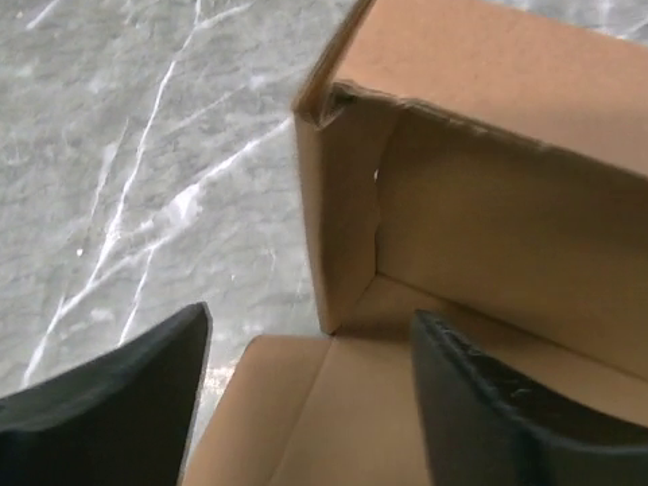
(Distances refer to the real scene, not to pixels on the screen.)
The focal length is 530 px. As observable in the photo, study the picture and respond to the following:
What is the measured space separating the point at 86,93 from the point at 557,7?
22.5 centimetres

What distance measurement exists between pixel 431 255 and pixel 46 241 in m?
0.16

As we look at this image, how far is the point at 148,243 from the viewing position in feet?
0.71

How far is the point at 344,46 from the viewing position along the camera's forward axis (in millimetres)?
83

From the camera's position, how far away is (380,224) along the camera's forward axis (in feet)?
0.53

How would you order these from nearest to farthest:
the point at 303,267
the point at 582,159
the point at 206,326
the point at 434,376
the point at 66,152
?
1. the point at 582,159
2. the point at 434,376
3. the point at 206,326
4. the point at 303,267
5. the point at 66,152

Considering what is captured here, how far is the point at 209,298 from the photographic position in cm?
20.5

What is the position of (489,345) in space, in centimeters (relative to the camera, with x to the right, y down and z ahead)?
(6.1, 3.7, 19.1)

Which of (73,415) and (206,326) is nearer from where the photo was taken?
(73,415)

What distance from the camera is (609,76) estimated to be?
76mm

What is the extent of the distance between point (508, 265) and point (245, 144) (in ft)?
0.42

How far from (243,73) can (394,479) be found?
7.22 inches

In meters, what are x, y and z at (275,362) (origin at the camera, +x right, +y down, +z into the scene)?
(-0.018, 0.045, 0.195)

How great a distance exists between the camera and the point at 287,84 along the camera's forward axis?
0.24 metres

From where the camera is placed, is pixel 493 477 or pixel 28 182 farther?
pixel 28 182

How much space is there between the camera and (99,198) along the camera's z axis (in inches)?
8.82

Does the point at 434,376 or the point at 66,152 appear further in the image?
the point at 66,152

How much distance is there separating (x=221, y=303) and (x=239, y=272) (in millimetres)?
14

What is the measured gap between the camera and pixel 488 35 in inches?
3.17

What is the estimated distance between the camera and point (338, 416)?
0.612 feet

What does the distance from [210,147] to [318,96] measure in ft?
0.52

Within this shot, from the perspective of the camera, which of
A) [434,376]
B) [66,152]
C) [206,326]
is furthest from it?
[66,152]

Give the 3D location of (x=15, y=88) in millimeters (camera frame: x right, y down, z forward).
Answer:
(-144, -72, 248)
